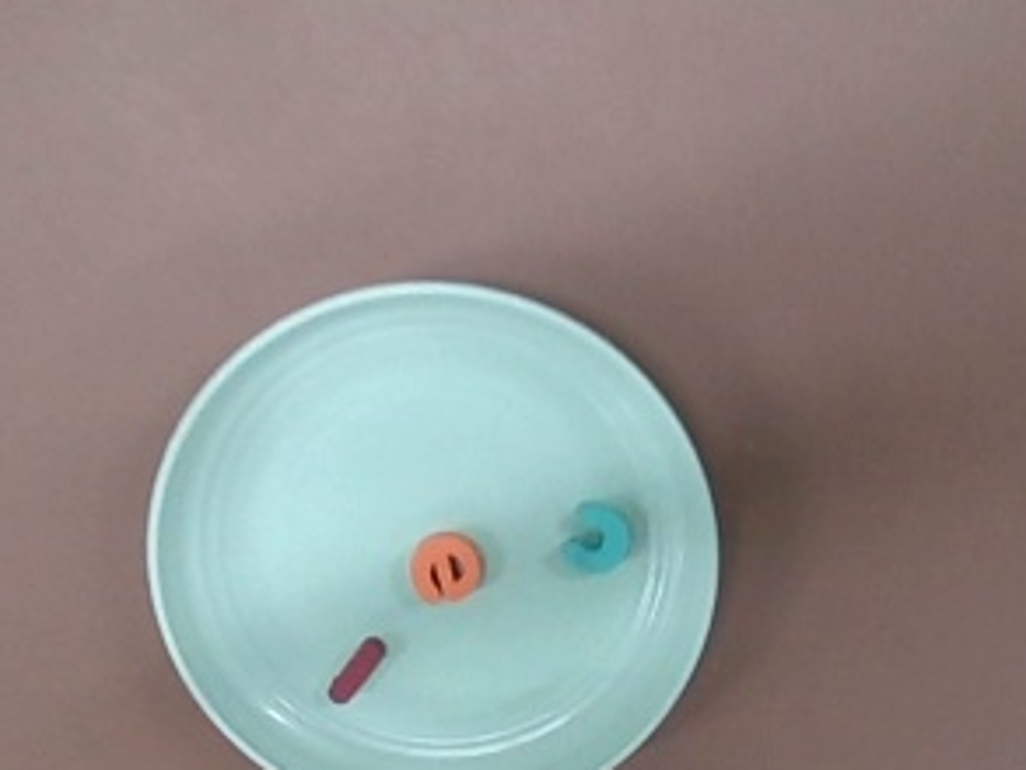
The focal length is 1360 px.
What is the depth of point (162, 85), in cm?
45.3
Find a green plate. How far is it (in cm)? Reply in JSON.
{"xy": [407, 411], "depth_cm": 47.5}
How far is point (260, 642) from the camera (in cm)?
49.5
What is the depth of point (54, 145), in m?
0.459
